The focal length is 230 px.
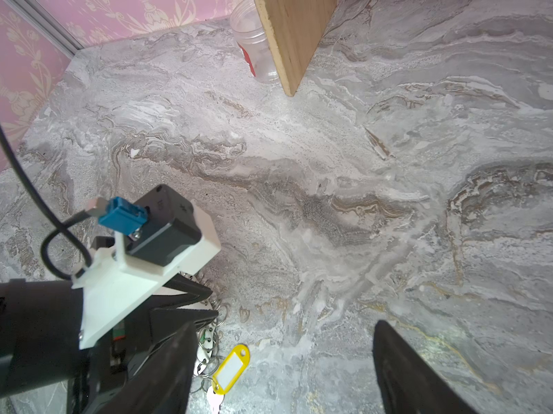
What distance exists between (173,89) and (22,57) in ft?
1.61

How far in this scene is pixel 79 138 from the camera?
49.6 centimetres

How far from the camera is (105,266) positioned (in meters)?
0.16

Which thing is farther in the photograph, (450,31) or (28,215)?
(28,215)

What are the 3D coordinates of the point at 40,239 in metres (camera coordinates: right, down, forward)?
(-0.409, 0.053, 0.419)

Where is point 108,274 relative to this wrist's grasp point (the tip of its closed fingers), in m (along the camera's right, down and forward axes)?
(-0.112, -0.007, 0.062)

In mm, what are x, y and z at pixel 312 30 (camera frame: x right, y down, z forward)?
(55, -252, 347)

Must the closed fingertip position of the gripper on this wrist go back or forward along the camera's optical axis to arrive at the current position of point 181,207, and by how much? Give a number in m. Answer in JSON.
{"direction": "forward", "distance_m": 0.040}

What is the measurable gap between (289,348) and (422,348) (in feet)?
0.40

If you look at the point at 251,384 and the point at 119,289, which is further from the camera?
the point at 251,384

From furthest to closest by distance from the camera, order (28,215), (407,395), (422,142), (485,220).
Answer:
(28,215), (422,142), (485,220), (407,395)

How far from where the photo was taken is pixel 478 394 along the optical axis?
7.27 inches

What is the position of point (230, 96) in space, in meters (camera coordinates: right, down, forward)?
(-0.079, -0.179, 0.400)

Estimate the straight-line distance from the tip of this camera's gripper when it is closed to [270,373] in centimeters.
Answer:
17.8

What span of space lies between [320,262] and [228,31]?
18.45 inches

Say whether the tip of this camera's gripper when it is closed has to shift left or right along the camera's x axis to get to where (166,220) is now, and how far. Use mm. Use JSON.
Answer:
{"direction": "left", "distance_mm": 60}

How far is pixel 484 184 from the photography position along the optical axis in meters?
0.23

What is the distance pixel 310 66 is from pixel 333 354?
373 millimetres

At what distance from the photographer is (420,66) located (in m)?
0.30

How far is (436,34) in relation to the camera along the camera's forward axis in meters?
0.32

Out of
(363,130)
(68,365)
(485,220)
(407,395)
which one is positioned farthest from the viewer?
(363,130)

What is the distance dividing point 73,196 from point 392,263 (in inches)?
20.83

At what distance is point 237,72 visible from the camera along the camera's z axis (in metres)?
0.42

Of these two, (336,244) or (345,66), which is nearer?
(336,244)

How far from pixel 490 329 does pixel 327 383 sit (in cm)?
14.8

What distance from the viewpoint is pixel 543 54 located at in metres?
0.26

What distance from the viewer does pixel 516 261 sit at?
205 millimetres
